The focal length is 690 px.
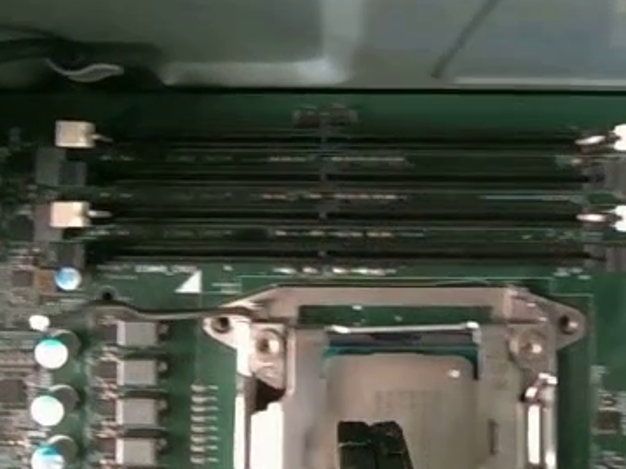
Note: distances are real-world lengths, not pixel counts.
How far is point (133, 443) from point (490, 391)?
3.73 inches

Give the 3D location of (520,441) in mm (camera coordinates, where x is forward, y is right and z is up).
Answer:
(186, 54, -54)

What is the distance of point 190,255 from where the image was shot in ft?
0.63

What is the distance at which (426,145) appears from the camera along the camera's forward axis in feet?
0.62

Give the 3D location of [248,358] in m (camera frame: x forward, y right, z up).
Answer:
(0.187, -0.017, -0.032)

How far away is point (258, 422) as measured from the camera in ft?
0.61

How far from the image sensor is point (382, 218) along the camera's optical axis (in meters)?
0.19

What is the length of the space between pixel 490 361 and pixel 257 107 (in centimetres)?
9.2

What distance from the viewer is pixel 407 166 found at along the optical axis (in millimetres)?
188

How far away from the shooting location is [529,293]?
0.614 feet

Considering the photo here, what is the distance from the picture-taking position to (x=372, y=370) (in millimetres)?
183

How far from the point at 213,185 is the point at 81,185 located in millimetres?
35

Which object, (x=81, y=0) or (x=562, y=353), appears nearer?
(x=81, y=0)

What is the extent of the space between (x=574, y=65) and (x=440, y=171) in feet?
0.15

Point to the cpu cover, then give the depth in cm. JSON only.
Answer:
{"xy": [269, 354], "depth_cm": 18.5}

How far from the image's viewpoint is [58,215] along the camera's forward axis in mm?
172

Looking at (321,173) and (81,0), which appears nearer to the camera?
(81,0)
